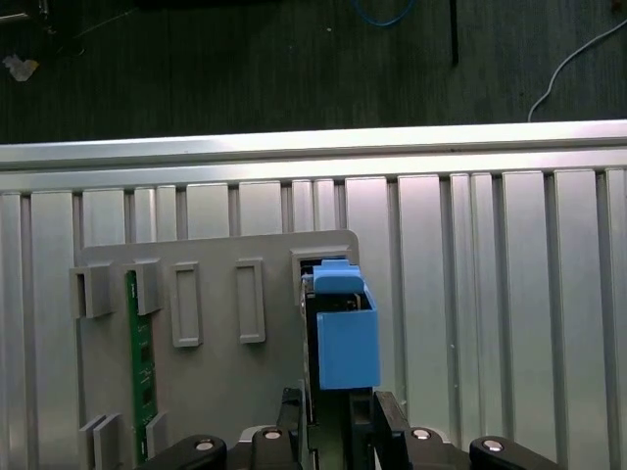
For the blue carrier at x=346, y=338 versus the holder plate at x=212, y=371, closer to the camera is the blue carrier.
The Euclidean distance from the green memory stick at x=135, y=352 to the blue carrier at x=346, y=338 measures 7.3 inches.
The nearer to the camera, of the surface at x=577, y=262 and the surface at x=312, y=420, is the surface at x=312, y=420.
